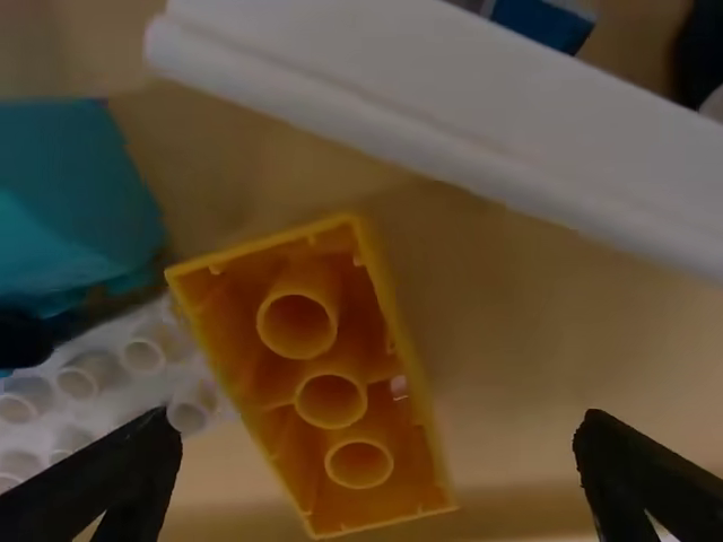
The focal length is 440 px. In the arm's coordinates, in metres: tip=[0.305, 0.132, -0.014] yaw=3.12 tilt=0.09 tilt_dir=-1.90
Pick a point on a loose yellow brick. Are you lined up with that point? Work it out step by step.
Loose yellow brick: pixel (329, 456)
Spot straight below the gripper: (373, 435)
Error right in the picture ≈ -0.009 m
Error up in the picture ≈ 0.001 m
Picture right, in the arm's axes = (cos(yaw), sin(yaw)) = (cos(3.12), sin(3.12)) = (-1.000, 0.022)
Picture up, in the arm's axes = (-sin(yaw), cos(yaw)) = (-0.022, -1.000)
Move = error right × picture right + error up × picture up = -0.009 × (-1.000, 0.022) + 0.001 × (-0.022, -1.000) = (0.009, -0.001) m
Goal = tip + move = (0.305, 0.132) + (0.009, -0.001) = (0.314, 0.131) m
Distance to move = √(0.009² + (-0.001)²) = 0.009 m
Lined up (within 0.02 m)? 0.009 < 0.02, so yes
